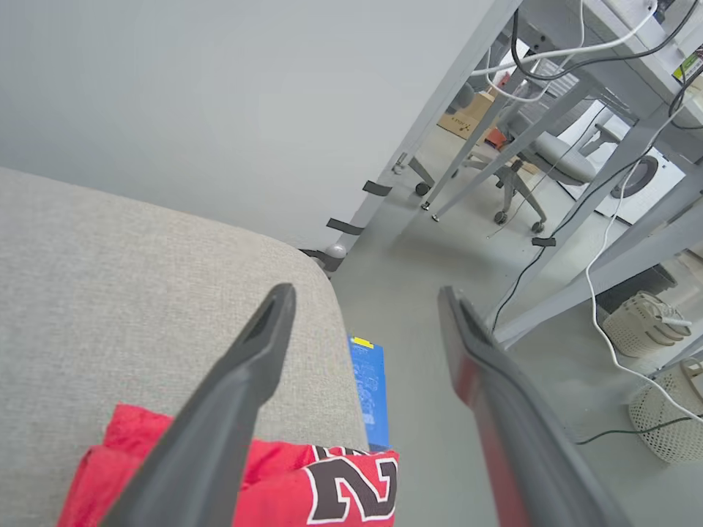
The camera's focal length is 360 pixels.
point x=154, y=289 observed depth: 0.30m
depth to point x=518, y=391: 0.07m
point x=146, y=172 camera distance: 0.50m
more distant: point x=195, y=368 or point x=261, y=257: point x=261, y=257
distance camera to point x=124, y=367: 0.24m
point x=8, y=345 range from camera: 0.22m
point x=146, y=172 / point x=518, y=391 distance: 0.55m
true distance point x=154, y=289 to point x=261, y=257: 0.12m
